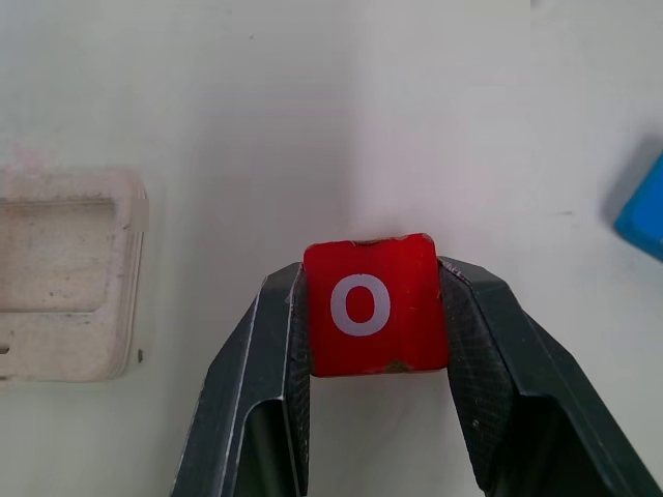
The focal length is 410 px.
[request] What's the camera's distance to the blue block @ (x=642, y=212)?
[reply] Maybe 10.4cm.
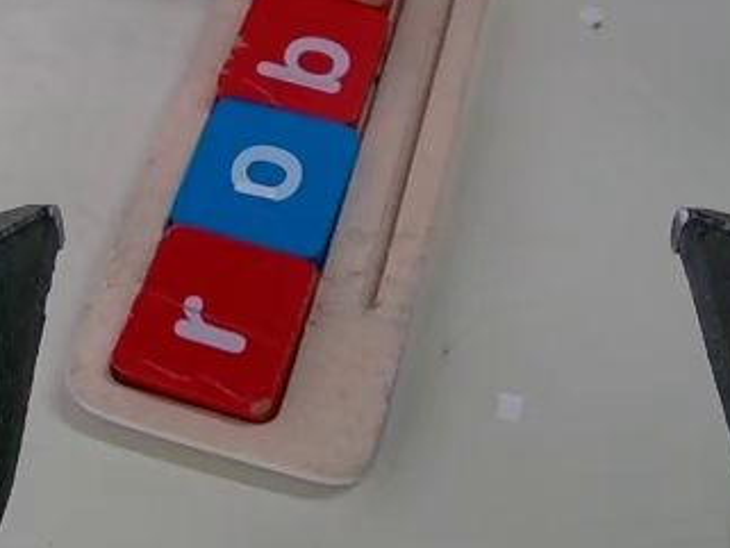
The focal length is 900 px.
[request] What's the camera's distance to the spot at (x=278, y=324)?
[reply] Maybe 16.3cm.
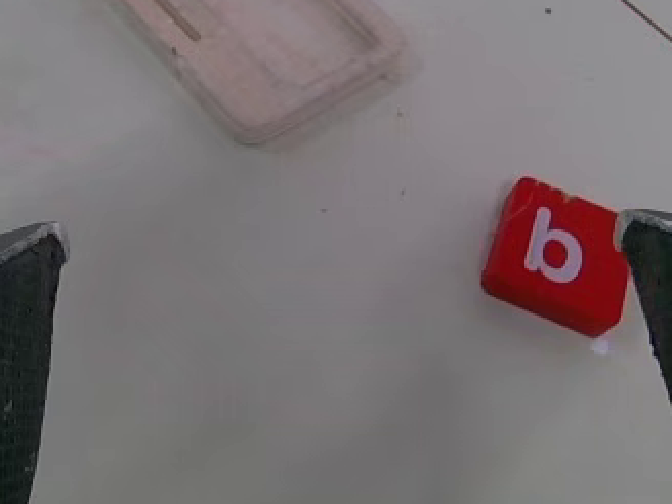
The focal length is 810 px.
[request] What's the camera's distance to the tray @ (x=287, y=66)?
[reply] Maybe 21.0cm.
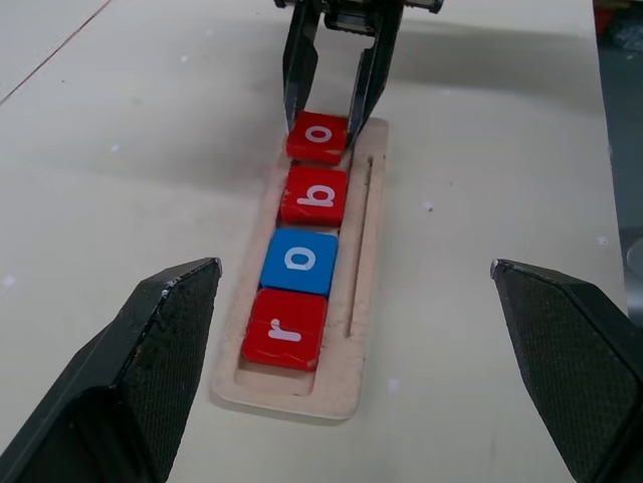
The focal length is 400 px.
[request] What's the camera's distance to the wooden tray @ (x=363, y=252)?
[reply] Maybe 18.6cm.
